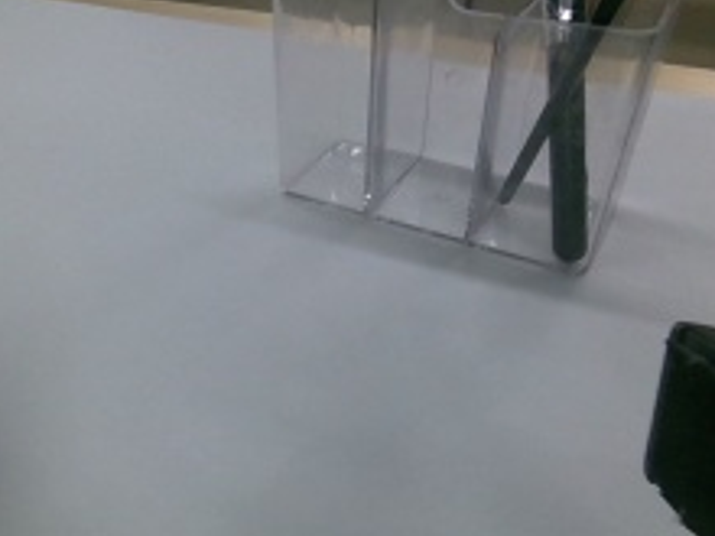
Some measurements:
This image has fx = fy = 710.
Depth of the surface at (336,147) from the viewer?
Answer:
About 27.9 cm
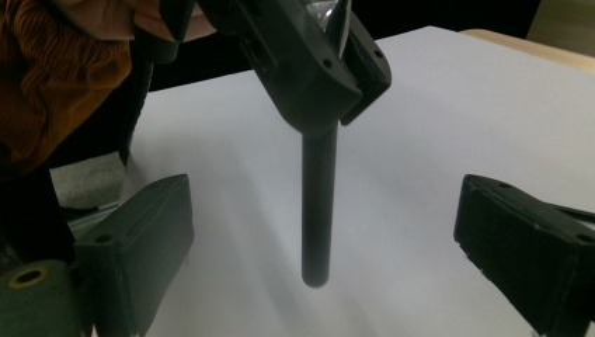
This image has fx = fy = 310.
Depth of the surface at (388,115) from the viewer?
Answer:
About 31.8 cm
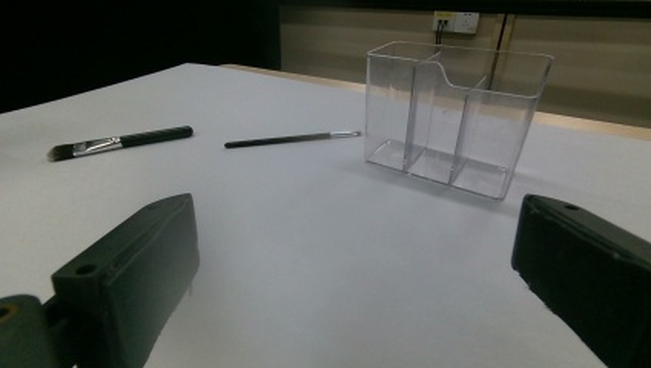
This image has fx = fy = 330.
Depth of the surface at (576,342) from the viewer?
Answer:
About 16.5 cm
